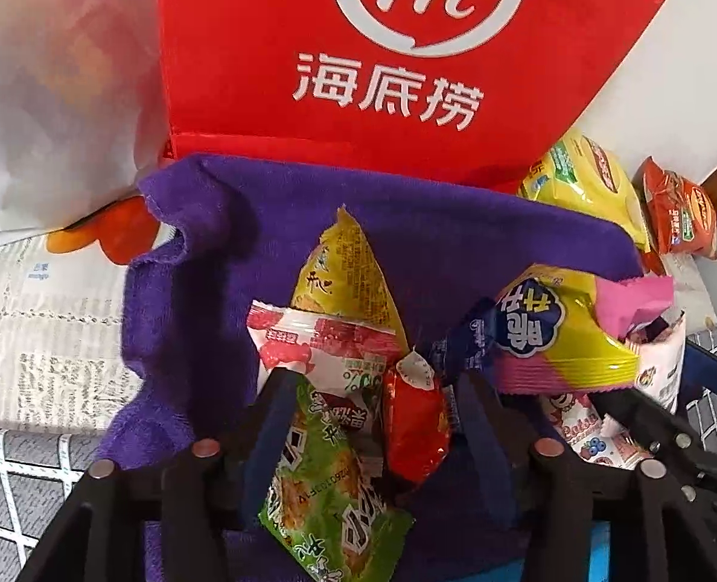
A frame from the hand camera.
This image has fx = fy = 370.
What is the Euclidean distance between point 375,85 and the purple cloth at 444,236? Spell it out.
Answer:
Eleven centimetres
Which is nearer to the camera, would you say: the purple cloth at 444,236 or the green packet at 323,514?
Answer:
The green packet
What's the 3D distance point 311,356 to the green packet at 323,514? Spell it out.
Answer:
Six centimetres
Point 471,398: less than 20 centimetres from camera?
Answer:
Yep
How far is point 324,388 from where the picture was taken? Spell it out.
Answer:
Fourteen centimetres
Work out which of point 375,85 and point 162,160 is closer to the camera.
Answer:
Point 375,85
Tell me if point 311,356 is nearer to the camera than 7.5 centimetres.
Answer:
Nope
